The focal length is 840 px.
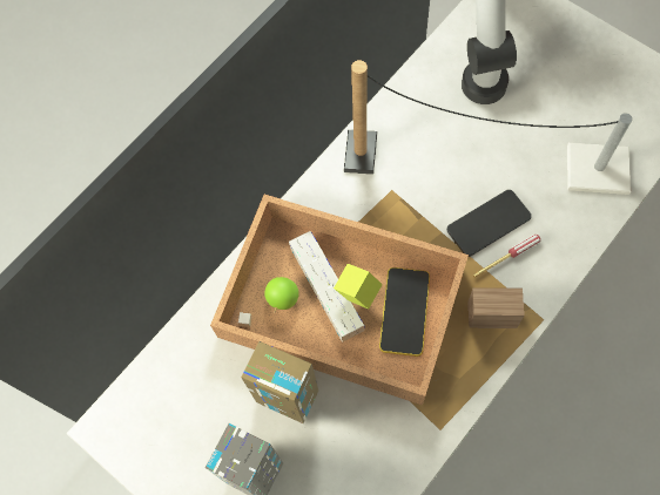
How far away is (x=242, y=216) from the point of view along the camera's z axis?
1.96 m

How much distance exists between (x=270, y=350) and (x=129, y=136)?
1382 mm

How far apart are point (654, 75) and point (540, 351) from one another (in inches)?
31.94

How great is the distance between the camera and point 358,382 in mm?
1451

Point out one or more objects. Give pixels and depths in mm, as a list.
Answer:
- block (358, 286): 1416 mm
- box (281, 381): 1275 mm
- screwdriver (514, 251): 1522 mm

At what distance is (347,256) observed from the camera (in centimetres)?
154.8

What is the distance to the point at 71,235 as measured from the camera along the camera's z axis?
1405mm

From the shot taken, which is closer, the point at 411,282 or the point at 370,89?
the point at 411,282

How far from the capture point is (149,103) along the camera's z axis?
2.53 m

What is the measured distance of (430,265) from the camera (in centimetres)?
153.5

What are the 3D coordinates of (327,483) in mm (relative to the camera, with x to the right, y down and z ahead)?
(-5, 393, 1402)

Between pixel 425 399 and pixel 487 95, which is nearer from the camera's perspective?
pixel 425 399

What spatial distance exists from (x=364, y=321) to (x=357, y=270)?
4.56 inches

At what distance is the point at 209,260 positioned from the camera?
195.8cm

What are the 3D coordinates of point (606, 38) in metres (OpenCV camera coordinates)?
(0.559, -0.423, 1.706)

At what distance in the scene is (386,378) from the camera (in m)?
1.39

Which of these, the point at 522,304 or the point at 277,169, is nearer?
the point at 522,304

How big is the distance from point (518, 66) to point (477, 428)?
93.0cm
